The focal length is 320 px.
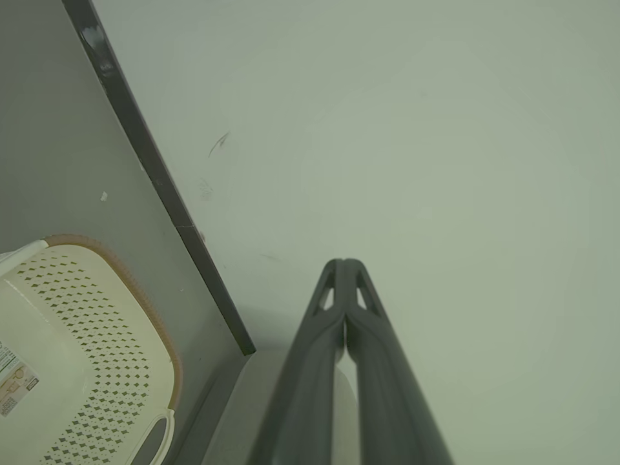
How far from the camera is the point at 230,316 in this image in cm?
85.1

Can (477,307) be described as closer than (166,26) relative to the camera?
No

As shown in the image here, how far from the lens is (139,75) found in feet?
1.735

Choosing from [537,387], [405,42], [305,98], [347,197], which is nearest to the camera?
[405,42]

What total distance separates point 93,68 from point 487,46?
603 millimetres

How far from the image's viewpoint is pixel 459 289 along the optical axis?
25.02 inches

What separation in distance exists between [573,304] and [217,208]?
75.0 centimetres

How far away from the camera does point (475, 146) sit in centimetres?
46.6

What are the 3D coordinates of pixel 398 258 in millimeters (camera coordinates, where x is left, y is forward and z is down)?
(-182, 625, 54)

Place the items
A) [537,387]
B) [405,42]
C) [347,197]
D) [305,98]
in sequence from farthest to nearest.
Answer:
1. [537,387]
2. [347,197]
3. [305,98]
4. [405,42]

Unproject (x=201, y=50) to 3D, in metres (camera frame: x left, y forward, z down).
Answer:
(0.163, 0.483, -0.276)

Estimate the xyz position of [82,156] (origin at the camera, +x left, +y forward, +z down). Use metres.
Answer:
(0.345, 0.508, -0.116)

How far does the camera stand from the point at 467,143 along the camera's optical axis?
466 mm

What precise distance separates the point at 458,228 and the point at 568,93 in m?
0.270

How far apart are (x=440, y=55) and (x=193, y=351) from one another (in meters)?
0.746

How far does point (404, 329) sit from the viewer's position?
2.429ft

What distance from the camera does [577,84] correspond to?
0.376m

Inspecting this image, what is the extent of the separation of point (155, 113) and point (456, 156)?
0.516 meters

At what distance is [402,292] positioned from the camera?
67.4cm

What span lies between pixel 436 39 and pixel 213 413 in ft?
2.445

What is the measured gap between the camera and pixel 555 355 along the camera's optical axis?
2.178ft

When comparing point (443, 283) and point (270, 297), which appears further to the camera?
point (270, 297)
